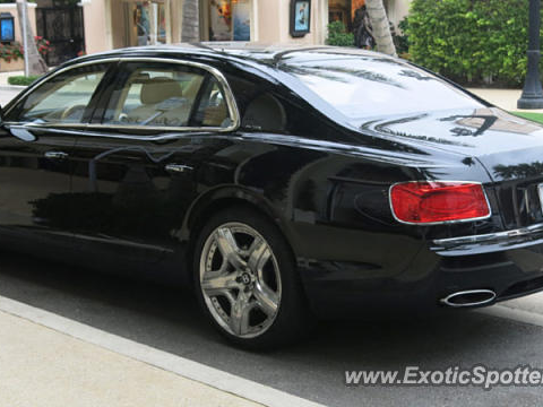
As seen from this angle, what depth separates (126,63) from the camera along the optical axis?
6055 mm

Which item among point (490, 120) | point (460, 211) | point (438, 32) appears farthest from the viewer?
point (438, 32)

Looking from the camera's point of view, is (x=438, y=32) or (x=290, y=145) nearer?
(x=290, y=145)

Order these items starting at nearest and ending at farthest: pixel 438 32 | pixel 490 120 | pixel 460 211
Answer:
1. pixel 460 211
2. pixel 490 120
3. pixel 438 32

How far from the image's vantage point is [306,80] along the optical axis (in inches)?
210

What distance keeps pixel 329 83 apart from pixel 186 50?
3.21ft

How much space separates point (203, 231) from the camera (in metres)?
5.24

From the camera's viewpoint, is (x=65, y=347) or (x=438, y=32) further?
(x=438, y=32)

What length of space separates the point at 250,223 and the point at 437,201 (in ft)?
3.37

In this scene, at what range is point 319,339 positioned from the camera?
540cm

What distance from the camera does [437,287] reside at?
445cm

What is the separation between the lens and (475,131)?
506cm

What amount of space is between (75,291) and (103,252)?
787mm

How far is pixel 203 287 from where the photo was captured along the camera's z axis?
5287 millimetres

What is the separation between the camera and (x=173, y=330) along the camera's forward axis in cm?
562

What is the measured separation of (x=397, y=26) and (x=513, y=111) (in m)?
15.2

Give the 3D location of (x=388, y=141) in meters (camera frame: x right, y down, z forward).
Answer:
(0.57, -0.30, 4.71)

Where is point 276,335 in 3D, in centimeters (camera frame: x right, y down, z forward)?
(3, 68, 497)

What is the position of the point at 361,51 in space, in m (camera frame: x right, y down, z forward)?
(0.58, -0.99, 6.28)

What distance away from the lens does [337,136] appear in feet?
15.9

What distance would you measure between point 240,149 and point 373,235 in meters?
0.95

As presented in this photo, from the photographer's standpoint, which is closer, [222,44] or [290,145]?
[290,145]

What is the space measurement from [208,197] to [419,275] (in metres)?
1.29
